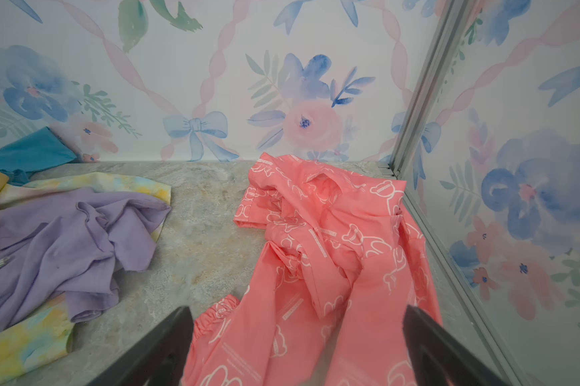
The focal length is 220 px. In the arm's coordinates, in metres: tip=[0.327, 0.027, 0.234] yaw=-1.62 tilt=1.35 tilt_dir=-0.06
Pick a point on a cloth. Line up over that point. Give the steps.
Cloth: at (75, 235)
Going straight down, the gripper lands: below the image
Gap right in the image ≈ -0.311 m
Gap up in the image ≈ 0.178 m
Image right, in the arm's axes = (cos(yaw), sin(yaw)) = (cos(-1.62), sin(-1.62)) = (-0.049, -0.999)
Image up, in the arm's axes = (-sin(yaw), cos(yaw)) = (0.999, -0.049)
Move = gap right × image right + gap up × image up = -0.311 × (-0.049, -0.999) + 0.178 × (0.999, -0.049) = (0.193, 0.302) m
Target = tip + move = (0.327, 0.027) + (0.193, 0.302) = (0.520, 0.329) m
Distance to move = √(0.193² + 0.302²) = 0.358 m
Already lined up (within 0.02 m)? 0.358 ≥ 0.02, so no
